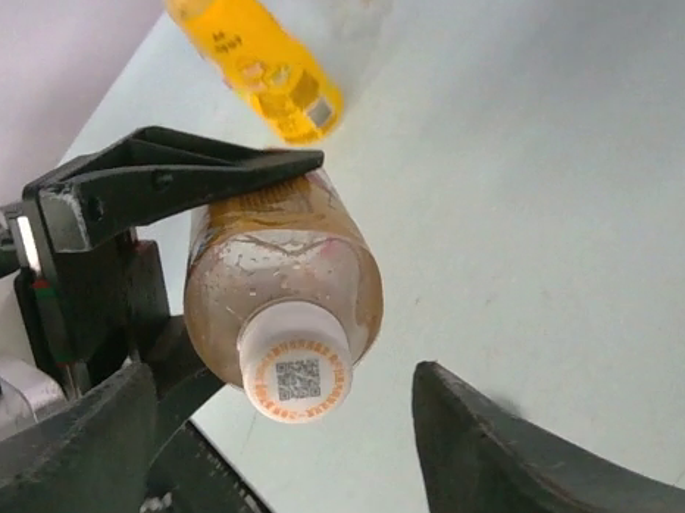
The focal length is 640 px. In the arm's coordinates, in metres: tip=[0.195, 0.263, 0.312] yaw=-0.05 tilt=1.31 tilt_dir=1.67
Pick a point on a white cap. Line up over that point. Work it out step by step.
White cap: pixel (294, 343)
Going straight down, the gripper lands at: (323, 394)
Gap right in the picture ≈ -0.002 m
Gap up in the picture ≈ 0.012 m
Picture right, in the arm's axes = (cos(yaw), sin(yaw)) = (cos(-0.05), sin(-0.05)) = (0.999, -0.050)
Picture up, in the arm's axes = (-sin(yaw), cos(yaw)) = (0.050, 0.999)
Move = gap right × picture right + gap up × picture up = -0.002 × (0.999, -0.050) + 0.012 × (0.050, 0.999) = (-0.001, 0.012) m
New position = tip + move = (0.195, 0.263) + (-0.001, 0.012) = (0.194, 0.275) m
Distance to move = √((-0.001)² + 0.012²) = 0.012 m
Already lined up (within 0.02 m)? 0.012 < 0.02, so yes
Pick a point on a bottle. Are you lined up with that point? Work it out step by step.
Bottle: pixel (285, 284)
Going straight down, the gripper lands at: (323, 394)
Gap right in the picture ≈ -0.010 m
Gap up in the picture ≈ 0.035 m
Picture right, in the arm's axes = (cos(yaw), sin(yaw)) = (cos(-0.05), sin(-0.05)) = (0.999, -0.050)
Picture up, in the arm's axes = (-sin(yaw), cos(yaw)) = (0.050, 0.999)
Move = gap right × picture right + gap up × picture up = -0.010 × (0.999, -0.050) + 0.035 × (0.050, 0.999) = (-0.008, 0.035) m
New position = tip + move = (0.195, 0.263) + (-0.008, 0.035) = (0.187, 0.298) m
Distance to move = √((-0.008)² + 0.035²) = 0.036 m
Lined up (within 0.02 m)? 0.036 ≥ 0.02, so no
